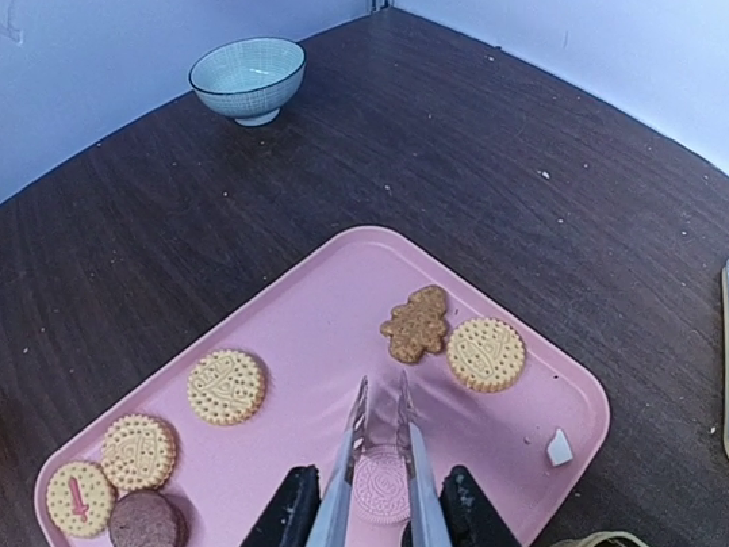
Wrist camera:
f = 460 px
[request] I'm aiming for the pink tray at (x=313, y=324): left or right from here?
[reply] Left
[request] How far in front of the end effector tip, along its axis, is the round cookie at (x=483, y=348)? Roughly is fine. Write numbers in words.
[reply] Six inches
[request] Along the approach vector, what's the offset from the TCP to the pink tray at (x=313, y=324)? Roughly is fine. Write numbers in words.
[reply] Seven inches
[request] Is the round cookie at (x=483, y=348) on the left or right of the gripper as seen in the photo?
[reply] Right
